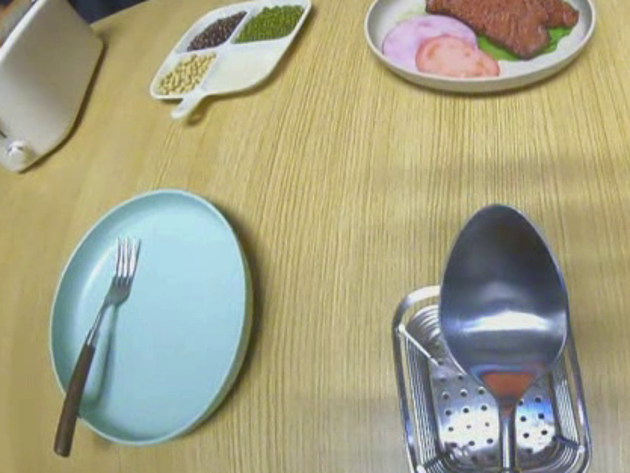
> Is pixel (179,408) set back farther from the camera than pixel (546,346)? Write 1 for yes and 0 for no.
1
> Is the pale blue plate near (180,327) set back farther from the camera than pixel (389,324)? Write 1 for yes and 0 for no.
1
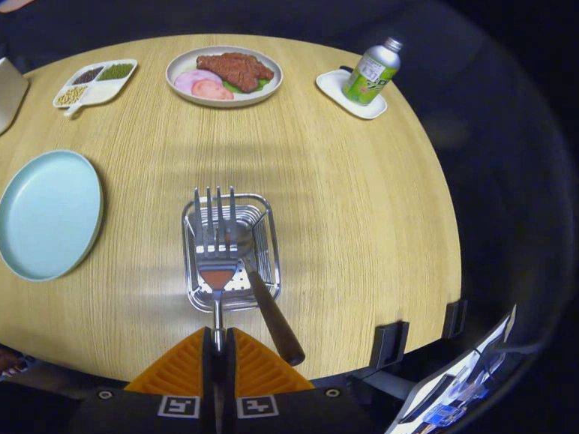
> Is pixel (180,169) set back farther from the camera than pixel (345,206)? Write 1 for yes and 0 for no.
0
